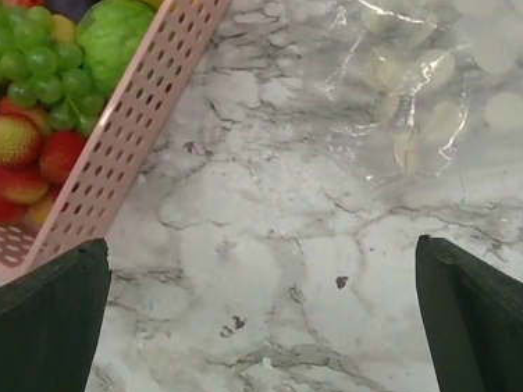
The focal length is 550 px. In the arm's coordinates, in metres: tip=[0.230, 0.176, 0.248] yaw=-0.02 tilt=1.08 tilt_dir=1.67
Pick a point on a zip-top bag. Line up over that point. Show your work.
Zip-top bag: at (490, 24)
Spot straight below the gripper: (358, 275)
Error right in the picture ≈ 0.101 m
Error up in the picture ≈ 0.171 m
Picture right, in the arm's axes = (cos(yaw), sin(yaw)) = (cos(-0.02), sin(-0.02)) = (1.000, -0.020)
Picture up, in the arm's axes = (-sin(yaw), cos(yaw)) = (0.020, 1.000)
Move = error right × picture right + error up × picture up = 0.101 × (1.000, -0.020) + 0.171 × (0.020, 1.000) = (0.104, 0.169) m
Target = tip + move = (0.230, 0.176) + (0.104, 0.169) = (0.334, 0.345) m
Distance to move = √(0.104² + 0.169²) = 0.198 m
Lined up already (within 0.02 m)? 0.198 ≥ 0.02, so no
